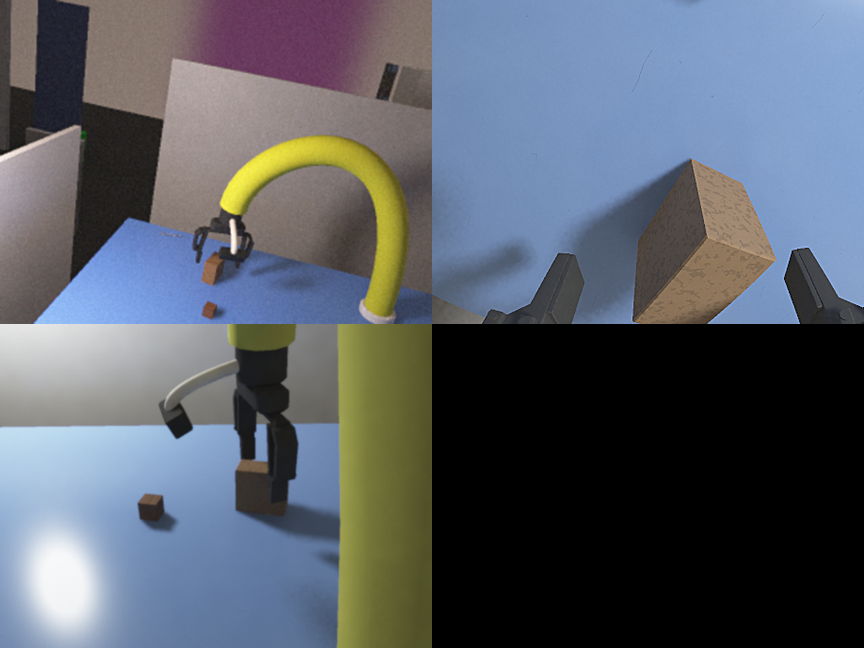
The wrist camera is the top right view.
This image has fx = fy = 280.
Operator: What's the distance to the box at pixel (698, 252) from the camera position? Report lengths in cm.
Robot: 9.6 centimetres
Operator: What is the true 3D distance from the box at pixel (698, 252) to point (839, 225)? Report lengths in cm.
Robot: 13.8 centimetres
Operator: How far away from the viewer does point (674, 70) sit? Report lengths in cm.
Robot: 12.7 centimetres
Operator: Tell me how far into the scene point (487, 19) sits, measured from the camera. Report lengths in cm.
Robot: 11.7 centimetres
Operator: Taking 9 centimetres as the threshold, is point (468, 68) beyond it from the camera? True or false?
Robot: True
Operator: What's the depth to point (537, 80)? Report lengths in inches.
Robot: 5.2 inches
